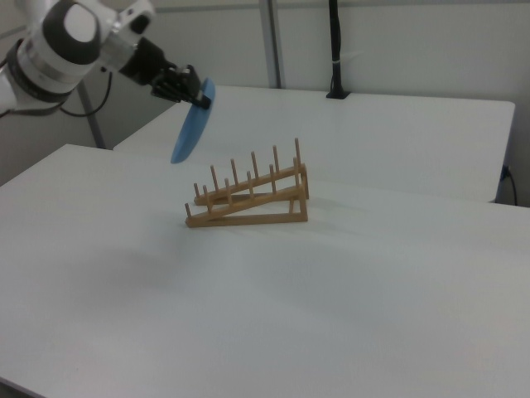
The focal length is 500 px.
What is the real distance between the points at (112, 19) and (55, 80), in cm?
14.9
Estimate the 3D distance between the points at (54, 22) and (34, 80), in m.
0.094
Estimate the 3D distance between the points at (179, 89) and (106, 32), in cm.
16.3
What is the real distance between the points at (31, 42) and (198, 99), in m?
0.314
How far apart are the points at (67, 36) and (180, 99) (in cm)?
28.1
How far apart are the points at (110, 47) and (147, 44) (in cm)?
7.1
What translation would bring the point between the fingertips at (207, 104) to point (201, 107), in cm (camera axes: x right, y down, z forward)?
-1.1, 0.6, -0.6
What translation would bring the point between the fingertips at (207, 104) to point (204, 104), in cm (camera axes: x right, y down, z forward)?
-0.5, 0.3, -1.6
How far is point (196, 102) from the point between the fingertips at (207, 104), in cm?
2.8
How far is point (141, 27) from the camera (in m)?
0.830
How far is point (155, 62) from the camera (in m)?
0.873
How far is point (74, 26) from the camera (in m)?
0.730
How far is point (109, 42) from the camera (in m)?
0.819
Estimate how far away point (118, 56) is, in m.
0.835
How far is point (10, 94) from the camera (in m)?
0.749
